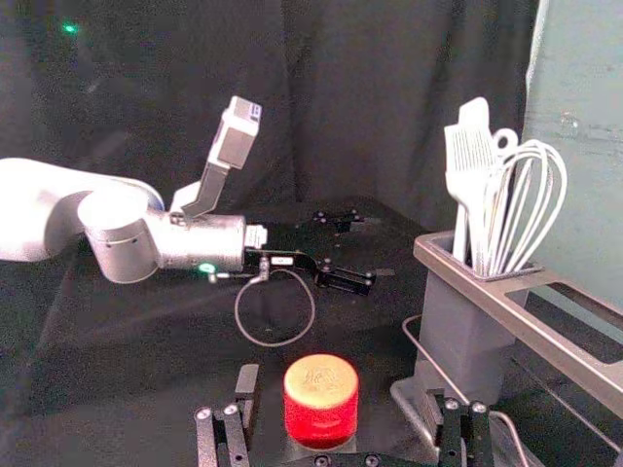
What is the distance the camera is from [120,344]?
0.422 meters

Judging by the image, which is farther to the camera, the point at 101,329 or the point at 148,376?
the point at 101,329

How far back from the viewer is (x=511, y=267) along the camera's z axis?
0.820 feet

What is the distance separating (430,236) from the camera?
0.969ft

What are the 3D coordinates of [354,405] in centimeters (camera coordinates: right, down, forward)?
(1.7, 6.6, 14.7)

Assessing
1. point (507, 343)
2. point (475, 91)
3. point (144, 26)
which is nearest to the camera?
point (507, 343)

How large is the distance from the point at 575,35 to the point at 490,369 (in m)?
0.704

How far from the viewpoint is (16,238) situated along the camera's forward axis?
1.114 ft

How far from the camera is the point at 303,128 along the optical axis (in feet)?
2.530

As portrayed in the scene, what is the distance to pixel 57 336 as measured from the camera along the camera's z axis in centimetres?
43.5

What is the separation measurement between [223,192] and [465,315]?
611 millimetres

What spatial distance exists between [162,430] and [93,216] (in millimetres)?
197

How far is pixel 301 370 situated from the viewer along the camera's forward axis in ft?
0.506

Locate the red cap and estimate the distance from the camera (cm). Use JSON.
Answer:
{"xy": [321, 401], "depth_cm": 14.0}

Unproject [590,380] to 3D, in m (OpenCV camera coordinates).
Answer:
(0.124, 0.065, 0.169)

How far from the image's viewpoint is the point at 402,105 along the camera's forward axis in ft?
2.604

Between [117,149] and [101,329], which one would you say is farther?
[117,149]

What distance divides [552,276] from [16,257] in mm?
438
